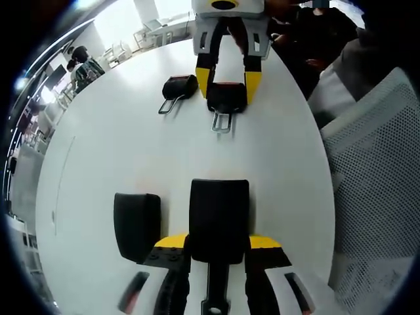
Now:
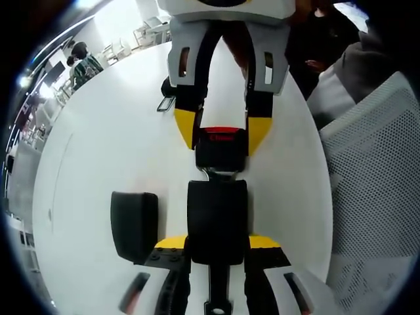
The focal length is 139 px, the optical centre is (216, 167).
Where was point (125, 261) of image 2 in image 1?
[126, 261]
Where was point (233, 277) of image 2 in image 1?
[232, 276]
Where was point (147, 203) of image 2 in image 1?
[150, 204]
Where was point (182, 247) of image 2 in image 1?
[181, 246]
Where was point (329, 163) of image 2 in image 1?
[331, 162]
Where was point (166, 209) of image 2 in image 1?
[168, 210]
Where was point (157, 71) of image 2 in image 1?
[158, 74]
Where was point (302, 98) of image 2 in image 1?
[303, 97]
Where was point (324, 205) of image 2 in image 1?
[326, 204]
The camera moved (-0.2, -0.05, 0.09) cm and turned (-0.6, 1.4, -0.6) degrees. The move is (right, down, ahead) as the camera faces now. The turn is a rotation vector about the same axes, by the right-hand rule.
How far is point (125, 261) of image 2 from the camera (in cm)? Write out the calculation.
In image 1: (126, 261)
Lens distortion: too large to triangulate
Depth: about 11.2 cm
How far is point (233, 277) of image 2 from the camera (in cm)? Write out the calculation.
In image 1: (232, 276)
Lens distortion: too large to triangulate
Depth: about 10.5 cm
